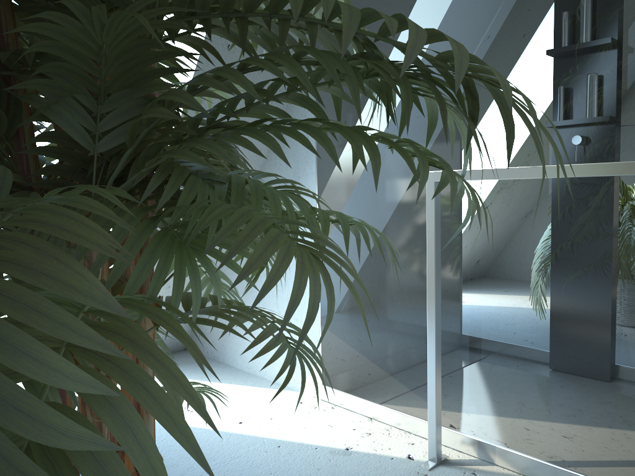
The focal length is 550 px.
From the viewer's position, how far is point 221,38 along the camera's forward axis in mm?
1799

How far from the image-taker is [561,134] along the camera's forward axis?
1405mm

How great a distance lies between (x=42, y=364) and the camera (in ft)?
0.76

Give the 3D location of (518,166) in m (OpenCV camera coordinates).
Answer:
(0.55, -0.19, 1.49)

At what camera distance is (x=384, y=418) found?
191 cm

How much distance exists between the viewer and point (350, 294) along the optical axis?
1992 millimetres

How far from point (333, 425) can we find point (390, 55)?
1.26 meters

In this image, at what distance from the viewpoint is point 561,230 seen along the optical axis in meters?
1.42

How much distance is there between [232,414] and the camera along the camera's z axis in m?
2.02

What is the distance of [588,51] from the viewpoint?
1.34 m

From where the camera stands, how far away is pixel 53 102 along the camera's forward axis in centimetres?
53

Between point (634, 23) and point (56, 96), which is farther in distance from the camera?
point (634, 23)

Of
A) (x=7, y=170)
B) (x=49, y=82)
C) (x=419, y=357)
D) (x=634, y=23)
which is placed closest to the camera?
(x=7, y=170)

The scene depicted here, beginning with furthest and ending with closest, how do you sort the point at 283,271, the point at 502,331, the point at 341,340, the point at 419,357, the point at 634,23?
1. the point at 341,340
2. the point at 419,357
3. the point at 502,331
4. the point at 634,23
5. the point at 283,271

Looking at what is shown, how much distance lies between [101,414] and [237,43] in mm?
469

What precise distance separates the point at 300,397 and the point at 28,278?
648 mm

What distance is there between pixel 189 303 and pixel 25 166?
24 centimetres

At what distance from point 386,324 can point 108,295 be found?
64.3 inches

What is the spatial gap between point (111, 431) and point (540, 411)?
58.1 inches

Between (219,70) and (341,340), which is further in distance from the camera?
(341,340)

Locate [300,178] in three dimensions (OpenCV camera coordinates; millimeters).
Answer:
(-66, -232, 2136)

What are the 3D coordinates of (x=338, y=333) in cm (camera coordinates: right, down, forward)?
(8, 36, 205)

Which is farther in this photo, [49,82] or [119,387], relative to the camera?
[119,387]
